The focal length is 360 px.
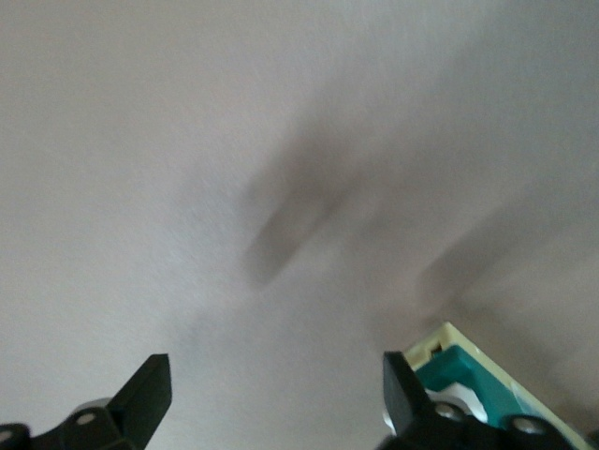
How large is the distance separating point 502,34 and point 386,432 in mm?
210

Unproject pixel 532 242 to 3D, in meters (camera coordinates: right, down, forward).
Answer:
(0.101, 0.007, 0.157)

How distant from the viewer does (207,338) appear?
0.680ft

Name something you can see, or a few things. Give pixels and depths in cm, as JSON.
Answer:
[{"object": "switch", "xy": [459, 370], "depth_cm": 15.9}]

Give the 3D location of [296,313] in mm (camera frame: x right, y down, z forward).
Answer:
(-3, 46, 191)

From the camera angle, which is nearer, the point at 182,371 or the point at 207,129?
the point at 207,129

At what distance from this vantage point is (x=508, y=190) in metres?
0.151

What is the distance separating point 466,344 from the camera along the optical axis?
17.1 cm

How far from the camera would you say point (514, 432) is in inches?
3.64

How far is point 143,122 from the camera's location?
166 mm

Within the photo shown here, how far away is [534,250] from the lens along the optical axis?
15.8 centimetres

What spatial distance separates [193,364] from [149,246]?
79mm

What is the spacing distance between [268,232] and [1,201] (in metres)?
0.149

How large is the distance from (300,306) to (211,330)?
0.184ft

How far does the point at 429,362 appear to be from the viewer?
6.67 inches

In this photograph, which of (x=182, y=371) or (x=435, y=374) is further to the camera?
(x=182, y=371)

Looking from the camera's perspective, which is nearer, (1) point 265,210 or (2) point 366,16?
(2) point 366,16

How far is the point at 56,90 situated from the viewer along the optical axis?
167 millimetres
